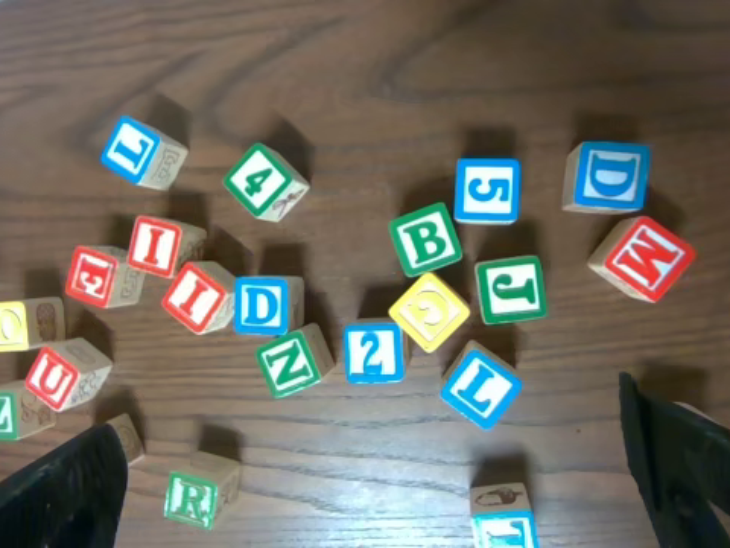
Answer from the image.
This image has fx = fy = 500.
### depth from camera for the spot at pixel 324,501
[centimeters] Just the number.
29.3

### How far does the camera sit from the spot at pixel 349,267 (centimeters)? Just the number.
28.6

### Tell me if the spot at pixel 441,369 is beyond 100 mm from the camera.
Yep

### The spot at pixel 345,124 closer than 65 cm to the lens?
Yep

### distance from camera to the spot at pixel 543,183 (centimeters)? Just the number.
26.4

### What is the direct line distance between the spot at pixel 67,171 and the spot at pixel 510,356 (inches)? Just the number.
11.8

